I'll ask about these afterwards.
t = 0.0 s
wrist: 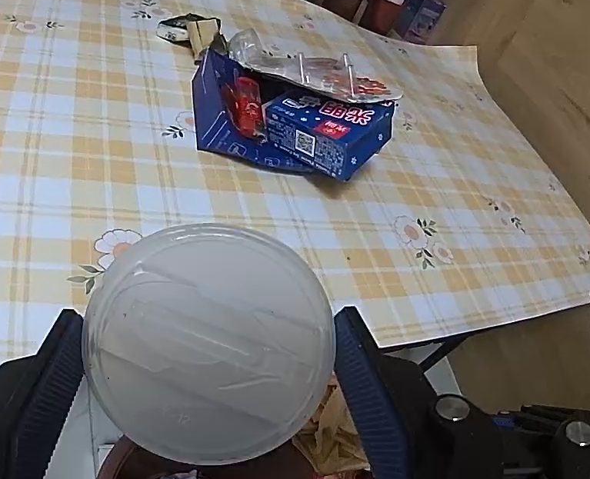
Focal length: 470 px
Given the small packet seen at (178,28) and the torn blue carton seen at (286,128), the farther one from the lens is the small packet.
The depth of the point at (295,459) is 49.4 cm.
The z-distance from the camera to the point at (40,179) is 29.9 cm.
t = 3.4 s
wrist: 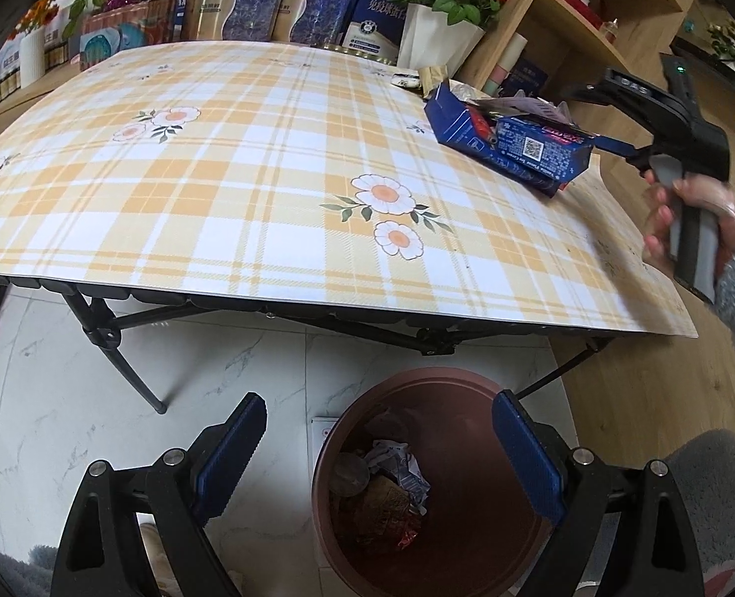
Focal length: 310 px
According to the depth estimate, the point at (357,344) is 68.8 cm from the camera.
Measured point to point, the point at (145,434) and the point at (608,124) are 134.1 cm apart.
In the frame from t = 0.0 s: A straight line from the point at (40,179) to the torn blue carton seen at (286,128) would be 20.2 cm long.
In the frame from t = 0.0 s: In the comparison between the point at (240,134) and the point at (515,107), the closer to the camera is the point at (240,134).
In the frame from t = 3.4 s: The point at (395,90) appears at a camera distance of 34.5 cm.
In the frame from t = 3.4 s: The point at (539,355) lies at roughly 85.6 cm from the camera.
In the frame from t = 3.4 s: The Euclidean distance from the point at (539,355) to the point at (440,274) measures 89.6 cm.
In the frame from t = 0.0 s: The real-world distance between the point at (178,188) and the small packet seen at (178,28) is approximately 23.7 cm.
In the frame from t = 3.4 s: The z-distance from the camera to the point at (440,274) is 14.9 cm.
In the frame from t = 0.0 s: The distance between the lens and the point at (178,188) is 35.4 cm.
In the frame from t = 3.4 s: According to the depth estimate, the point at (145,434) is 42.1 cm from the camera.
